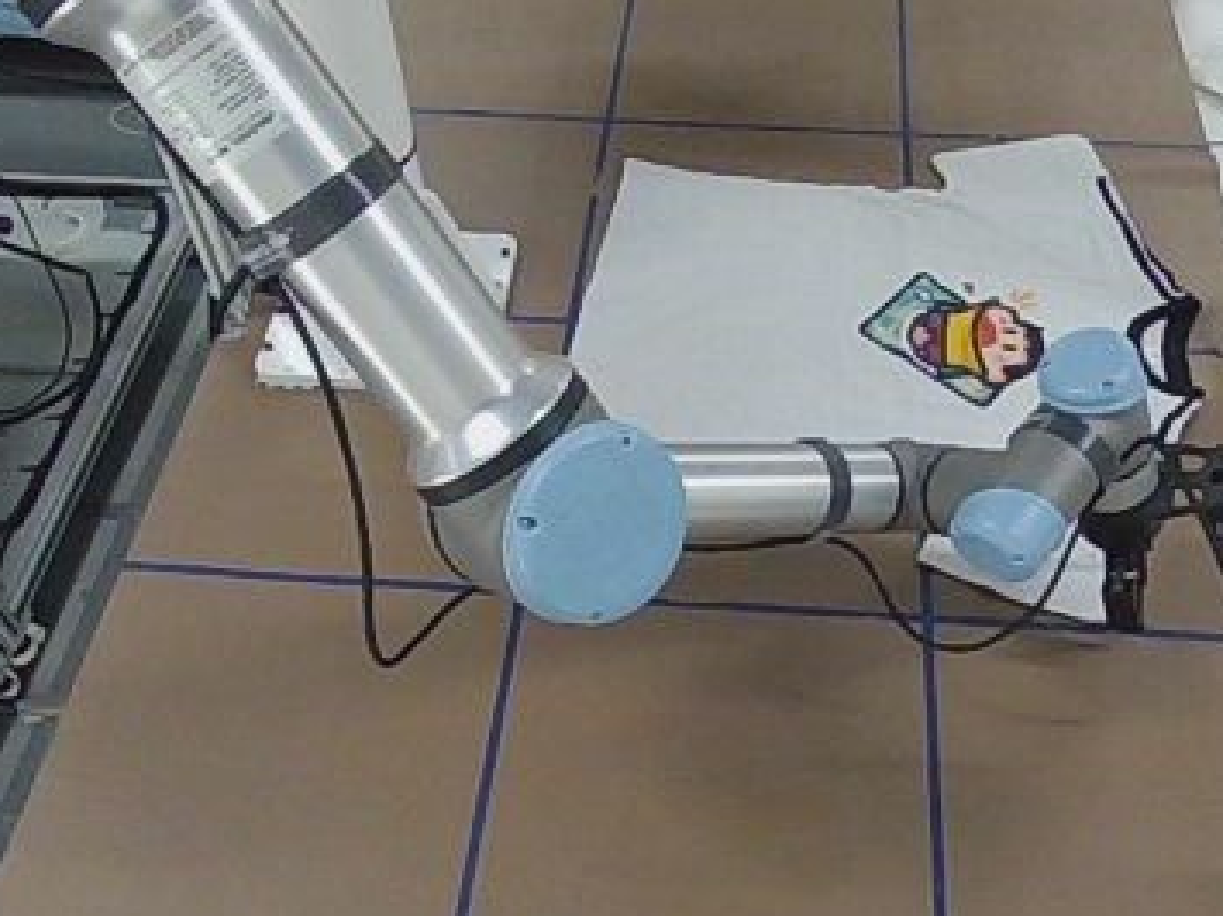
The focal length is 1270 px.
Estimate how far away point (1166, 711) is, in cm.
118.1
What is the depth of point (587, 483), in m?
0.70
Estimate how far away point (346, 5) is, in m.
1.14
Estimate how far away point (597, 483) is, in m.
0.70
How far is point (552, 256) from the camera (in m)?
1.54
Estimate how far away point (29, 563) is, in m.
2.19
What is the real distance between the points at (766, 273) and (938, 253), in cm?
21.5
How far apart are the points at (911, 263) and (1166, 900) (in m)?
0.82
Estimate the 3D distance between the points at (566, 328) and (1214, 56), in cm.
120.3
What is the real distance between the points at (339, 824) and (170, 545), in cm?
37.6
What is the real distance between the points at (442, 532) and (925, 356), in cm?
86.8
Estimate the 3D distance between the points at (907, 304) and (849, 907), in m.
0.76
